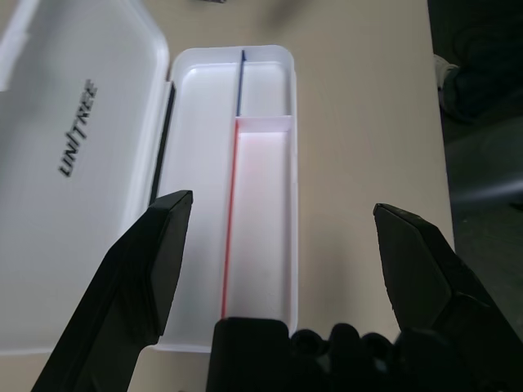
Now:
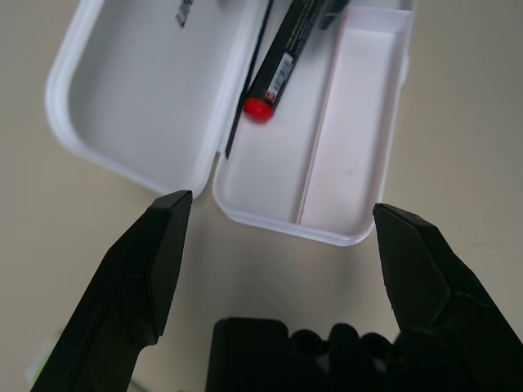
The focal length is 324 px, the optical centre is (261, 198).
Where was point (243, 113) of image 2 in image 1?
hidden
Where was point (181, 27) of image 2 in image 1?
[67, 176]
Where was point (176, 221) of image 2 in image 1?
on the gripper
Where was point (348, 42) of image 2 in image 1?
[245, 145]
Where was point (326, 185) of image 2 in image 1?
[245, 288]
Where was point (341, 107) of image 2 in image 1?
[248, 207]
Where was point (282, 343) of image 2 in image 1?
on the gripper
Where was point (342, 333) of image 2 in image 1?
on the gripper
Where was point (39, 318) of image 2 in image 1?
out of view
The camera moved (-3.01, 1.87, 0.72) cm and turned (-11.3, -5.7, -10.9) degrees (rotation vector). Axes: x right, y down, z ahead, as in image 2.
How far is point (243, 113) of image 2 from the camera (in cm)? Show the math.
In image 1: hidden, so can't triangulate
Estimated depth ≈ 17.7 cm
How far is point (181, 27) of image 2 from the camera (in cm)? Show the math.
In image 1: (67, 176)
Lens distortion: small
Without the rotation = (67, 176) rotated by (11.3, 5.7, 10.9) degrees = (115, 80)
Parallax in x = 115 - 181 = -66 px
Pixels from centre = 115 - 261 = -146 px
Depth = (focal length * move right - pixels from centre * move ahead) / parallax = (324 * (-3.01) - (-146) * 0.72) / (-66) = (-975.24 - (-105.12)) / (-66) = -870.12 / (-66) = 13.2 cm
